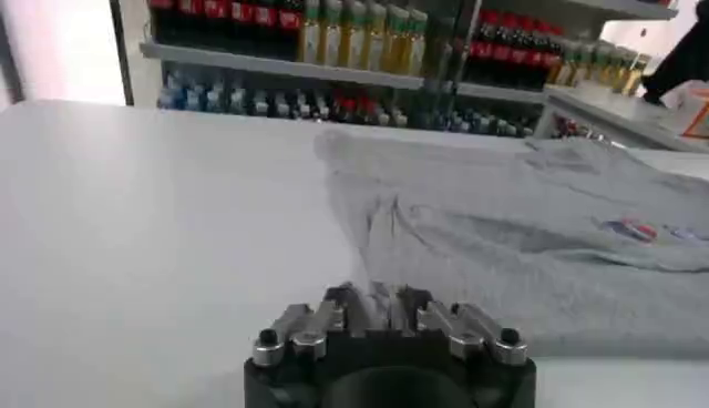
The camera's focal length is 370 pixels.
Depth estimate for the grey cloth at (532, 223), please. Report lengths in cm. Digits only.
32.4

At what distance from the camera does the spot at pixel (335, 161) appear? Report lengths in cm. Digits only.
39.9

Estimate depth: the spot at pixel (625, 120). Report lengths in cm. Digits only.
95.9

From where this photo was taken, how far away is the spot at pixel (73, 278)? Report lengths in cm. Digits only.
20.9

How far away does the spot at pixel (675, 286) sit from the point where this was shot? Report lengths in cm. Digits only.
28.7

